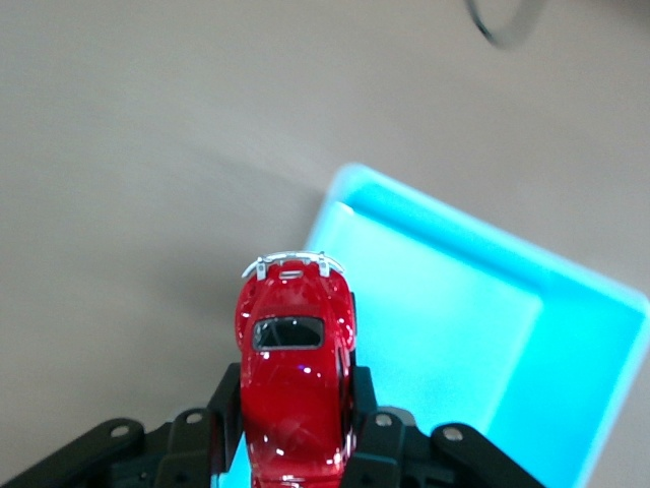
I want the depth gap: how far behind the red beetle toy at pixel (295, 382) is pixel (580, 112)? 23.2 cm.
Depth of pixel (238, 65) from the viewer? 31.7 cm.
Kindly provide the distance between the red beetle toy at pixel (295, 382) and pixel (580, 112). 37.3 cm.
